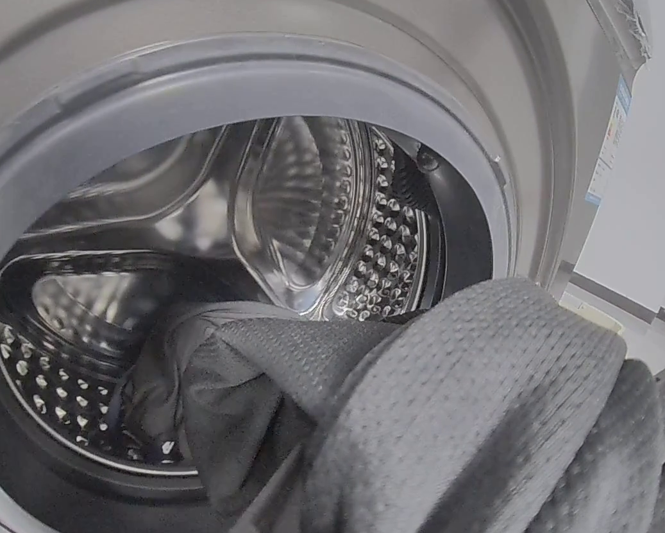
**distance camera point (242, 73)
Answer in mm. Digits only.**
78

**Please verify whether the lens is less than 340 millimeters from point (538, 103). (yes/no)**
Yes.

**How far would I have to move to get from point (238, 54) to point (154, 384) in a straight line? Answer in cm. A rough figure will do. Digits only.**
32

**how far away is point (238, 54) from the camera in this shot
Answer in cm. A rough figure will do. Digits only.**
8

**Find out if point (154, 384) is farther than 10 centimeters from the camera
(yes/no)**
Yes.

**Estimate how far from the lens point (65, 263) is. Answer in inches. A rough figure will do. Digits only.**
12

